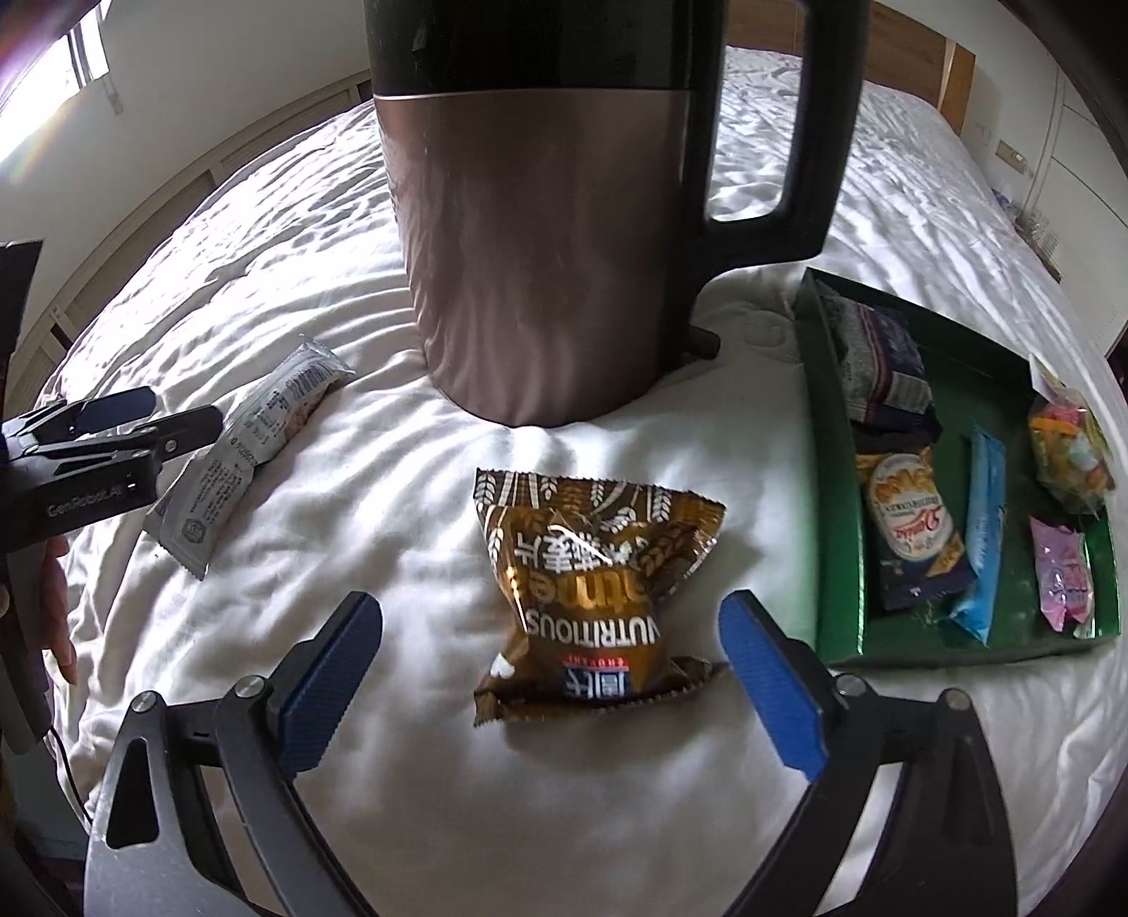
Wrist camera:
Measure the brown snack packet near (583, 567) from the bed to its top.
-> 2.9 cm
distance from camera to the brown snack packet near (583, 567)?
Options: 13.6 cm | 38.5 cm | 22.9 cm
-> 13.6 cm
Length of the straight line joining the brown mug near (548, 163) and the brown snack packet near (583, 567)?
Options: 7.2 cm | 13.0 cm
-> 13.0 cm
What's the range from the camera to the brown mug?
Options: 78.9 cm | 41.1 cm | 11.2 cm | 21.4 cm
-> 11.2 cm
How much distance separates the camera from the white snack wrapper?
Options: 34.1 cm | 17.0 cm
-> 17.0 cm
